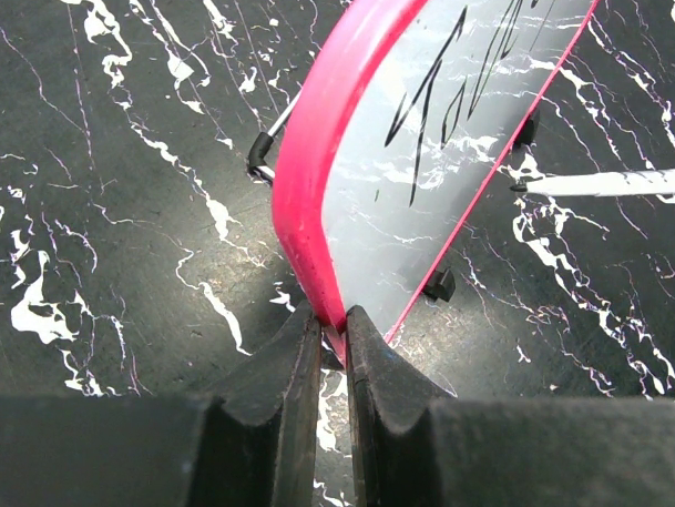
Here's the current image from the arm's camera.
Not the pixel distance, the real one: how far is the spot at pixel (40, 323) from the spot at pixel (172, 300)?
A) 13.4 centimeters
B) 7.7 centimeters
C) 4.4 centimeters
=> B) 7.7 centimeters
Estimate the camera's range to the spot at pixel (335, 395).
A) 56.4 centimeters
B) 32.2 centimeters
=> B) 32.2 centimeters
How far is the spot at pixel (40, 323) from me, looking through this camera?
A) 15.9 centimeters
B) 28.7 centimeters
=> B) 28.7 centimeters
